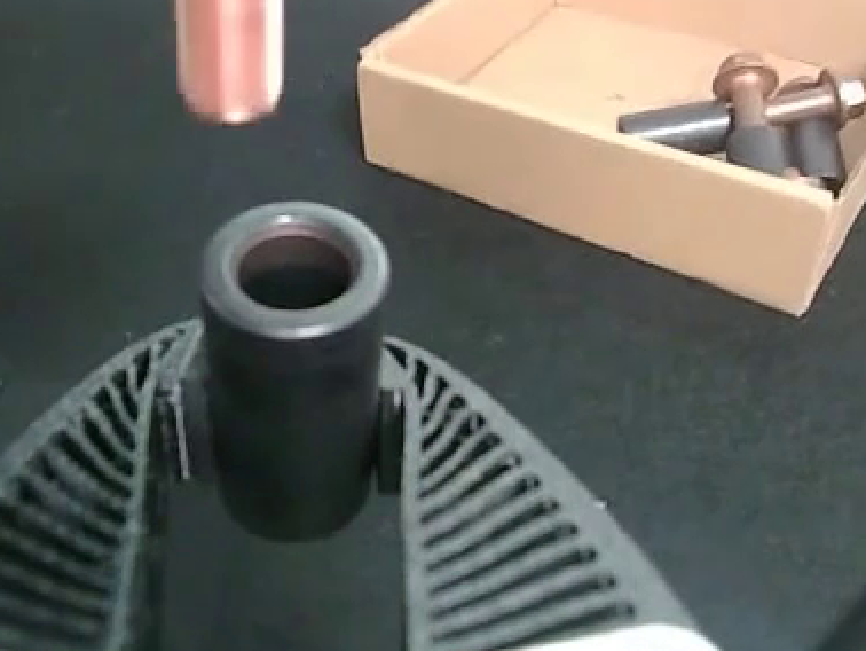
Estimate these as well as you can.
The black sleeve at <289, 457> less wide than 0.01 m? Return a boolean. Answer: false
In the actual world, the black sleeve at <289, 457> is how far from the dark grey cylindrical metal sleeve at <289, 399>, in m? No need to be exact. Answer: 0.01 m
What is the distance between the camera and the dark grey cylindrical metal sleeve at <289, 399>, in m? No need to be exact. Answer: 0.11 m
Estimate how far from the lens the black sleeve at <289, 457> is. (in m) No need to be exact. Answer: 0.11 m
